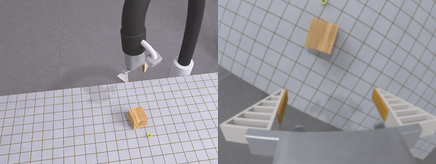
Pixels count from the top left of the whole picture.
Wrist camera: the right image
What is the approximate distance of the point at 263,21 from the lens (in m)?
0.338

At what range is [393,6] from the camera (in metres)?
0.322

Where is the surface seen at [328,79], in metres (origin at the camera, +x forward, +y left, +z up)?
(0.389, -0.003, 0.005)

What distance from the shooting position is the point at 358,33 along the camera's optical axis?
34.7cm

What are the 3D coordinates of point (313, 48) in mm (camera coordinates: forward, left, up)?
(306, 25, 65)

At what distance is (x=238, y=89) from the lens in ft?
4.069

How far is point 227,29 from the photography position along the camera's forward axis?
0.342 meters

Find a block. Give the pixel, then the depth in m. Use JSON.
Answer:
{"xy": [321, 36], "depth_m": 0.297}

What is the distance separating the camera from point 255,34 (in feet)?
1.143

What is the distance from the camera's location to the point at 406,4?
31.8 cm

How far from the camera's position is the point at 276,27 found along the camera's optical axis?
343 millimetres
